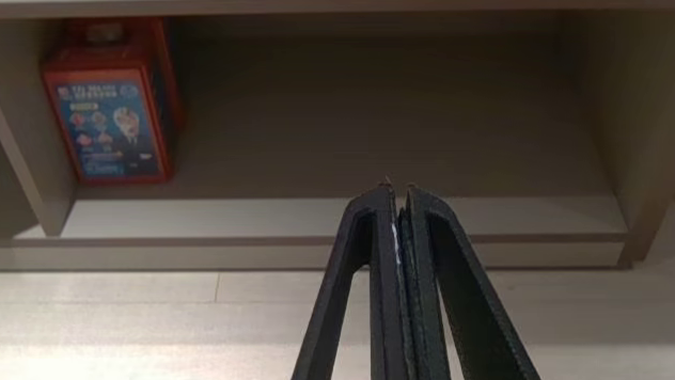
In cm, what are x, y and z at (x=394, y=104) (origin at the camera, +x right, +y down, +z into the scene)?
(9.4, -13.9, 114.2)

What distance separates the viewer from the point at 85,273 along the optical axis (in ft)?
3.270

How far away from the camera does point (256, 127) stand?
1106mm

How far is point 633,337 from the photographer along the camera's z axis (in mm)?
902

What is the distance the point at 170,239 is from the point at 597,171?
62.1 centimetres

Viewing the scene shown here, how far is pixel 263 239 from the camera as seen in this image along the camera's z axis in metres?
0.950

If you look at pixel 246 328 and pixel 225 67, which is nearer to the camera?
pixel 246 328

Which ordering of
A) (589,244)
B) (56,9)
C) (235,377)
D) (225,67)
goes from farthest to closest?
(225,67), (589,244), (235,377), (56,9)

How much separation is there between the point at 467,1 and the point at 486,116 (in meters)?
0.424

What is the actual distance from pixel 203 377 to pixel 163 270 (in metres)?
0.191

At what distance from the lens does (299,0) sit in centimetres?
71.3

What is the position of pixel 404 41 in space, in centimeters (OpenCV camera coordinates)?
(12.0, -26.5, 125.9)

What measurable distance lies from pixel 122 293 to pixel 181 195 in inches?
6.34

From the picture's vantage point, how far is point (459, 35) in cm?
126.6

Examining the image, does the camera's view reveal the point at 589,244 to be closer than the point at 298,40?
Yes

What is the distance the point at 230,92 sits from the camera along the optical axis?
45.95 inches

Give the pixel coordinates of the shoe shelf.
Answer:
[334, 217]

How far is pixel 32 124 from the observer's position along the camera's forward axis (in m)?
0.884
